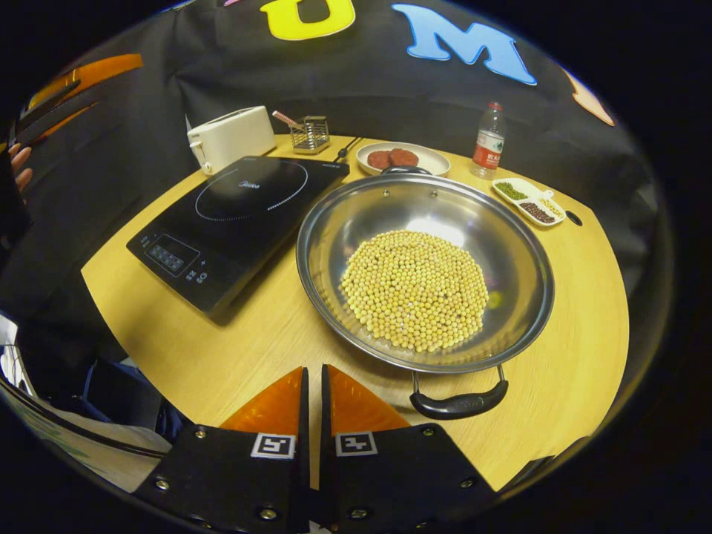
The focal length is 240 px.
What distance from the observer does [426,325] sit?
0.797ft

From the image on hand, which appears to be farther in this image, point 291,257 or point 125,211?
point 125,211

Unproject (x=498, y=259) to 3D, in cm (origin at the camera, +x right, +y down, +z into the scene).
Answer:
(19.1, -1.2, 27.6)

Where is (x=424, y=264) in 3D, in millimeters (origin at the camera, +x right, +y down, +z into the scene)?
(89, -4, 297)

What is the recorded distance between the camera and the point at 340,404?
97mm

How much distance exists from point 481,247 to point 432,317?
0.457 ft

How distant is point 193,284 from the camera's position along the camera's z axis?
216mm

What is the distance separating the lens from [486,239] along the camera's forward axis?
294mm

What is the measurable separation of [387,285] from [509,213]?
0.203m

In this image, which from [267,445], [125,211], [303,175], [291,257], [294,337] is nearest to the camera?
[267,445]

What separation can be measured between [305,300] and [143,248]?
0.270 m

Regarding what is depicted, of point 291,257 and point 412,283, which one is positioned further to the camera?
point 291,257

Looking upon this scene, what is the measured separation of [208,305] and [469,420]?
0.302 meters

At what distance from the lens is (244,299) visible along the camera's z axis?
267mm

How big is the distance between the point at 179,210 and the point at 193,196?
0.154 feet

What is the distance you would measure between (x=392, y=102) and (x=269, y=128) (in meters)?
0.362

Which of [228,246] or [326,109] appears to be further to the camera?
[326,109]

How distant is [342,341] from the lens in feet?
0.783

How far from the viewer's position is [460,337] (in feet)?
0.751

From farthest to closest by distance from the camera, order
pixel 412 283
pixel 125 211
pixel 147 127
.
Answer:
pixel 125 211
pixel 147 127
pixel 412 283

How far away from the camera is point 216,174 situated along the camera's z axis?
15.42 inches

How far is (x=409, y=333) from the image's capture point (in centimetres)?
23.8

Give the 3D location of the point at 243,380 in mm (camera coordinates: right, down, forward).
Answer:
(-111, 135, 200)
